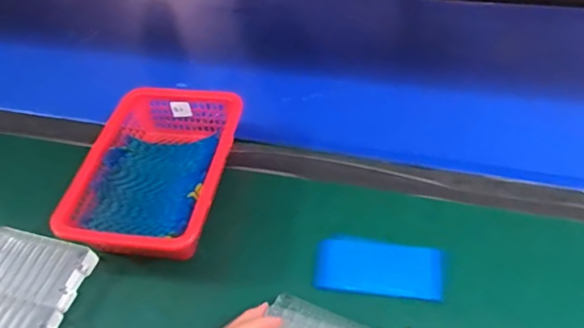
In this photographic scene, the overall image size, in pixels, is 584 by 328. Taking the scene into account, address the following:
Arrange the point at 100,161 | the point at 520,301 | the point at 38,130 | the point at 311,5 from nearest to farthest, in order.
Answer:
the point at 520,301
the point at 100,161
the point at 38,130
the point at 311,5

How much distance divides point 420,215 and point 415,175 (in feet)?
0.206

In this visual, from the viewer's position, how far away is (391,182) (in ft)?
1.894

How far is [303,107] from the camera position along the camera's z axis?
0.664 m

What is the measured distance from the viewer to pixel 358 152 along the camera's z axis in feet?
2.030

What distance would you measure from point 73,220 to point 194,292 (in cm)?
14.1

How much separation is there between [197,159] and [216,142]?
0.091 ft

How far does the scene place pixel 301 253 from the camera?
0.524 metres

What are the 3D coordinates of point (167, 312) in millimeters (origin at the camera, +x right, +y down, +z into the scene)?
(-119, 142, 482)

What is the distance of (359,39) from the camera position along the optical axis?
767mm

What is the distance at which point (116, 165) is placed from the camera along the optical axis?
556 millimetres

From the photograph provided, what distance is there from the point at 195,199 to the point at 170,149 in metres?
0.088

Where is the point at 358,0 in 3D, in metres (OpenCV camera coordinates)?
(0.107, -0.262, 0.808)

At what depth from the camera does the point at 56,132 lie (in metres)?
0.673

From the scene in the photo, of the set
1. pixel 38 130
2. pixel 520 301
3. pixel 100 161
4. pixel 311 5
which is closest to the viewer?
pixel 520 301

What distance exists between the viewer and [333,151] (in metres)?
0.617

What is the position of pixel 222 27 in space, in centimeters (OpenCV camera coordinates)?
(-11.1, -22.0, 81.1)

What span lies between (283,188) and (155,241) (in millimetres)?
164

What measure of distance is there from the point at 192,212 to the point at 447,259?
25.7cm

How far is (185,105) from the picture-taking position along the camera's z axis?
2.035ft

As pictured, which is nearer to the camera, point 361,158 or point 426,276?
point 426,276

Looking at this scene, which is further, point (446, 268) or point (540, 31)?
point (540, 31)

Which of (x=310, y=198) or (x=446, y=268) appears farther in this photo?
(x=310, y=198)
